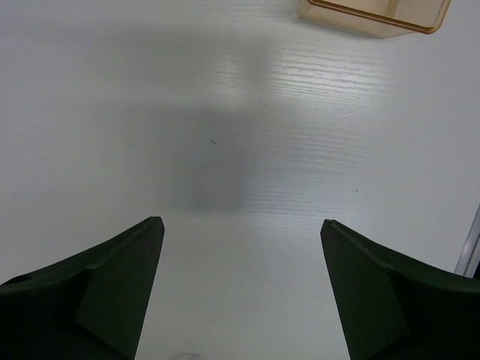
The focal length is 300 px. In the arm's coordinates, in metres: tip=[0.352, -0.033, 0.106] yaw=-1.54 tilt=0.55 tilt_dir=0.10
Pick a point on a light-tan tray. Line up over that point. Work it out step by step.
Light-tan tray: at (375, 16)
Spot straight below the gripper: (247, 166)
Offset right in the image ≈ 0.077 m
Offset up in the image ≈ 0.107 m
Image right, in the arm's axes = (cos(yaw), sin(yaw)) = (cos(-1.54), sin(-1.54)) = (0.031, -1.000)
Image up, in the arm's axes = (-sin(yaw), cos(yaw)) = (1.000, 0.031)
Move = offset right × image right + offset up × image up = 0.077 × (0.031, -1.000) + 0.107 × (1.000, 0.031) = (0.109, -0.074) m
Target = tip + move = (0.352, -0.033) + (0.109, -0.074) = (0.461, -0.107) m
Length of the move = √(0.109² + (-0.074)²) = 0.132 m
Lined up to begin with (within 0.02 m)? 0.132 ≥ 0.02, so no
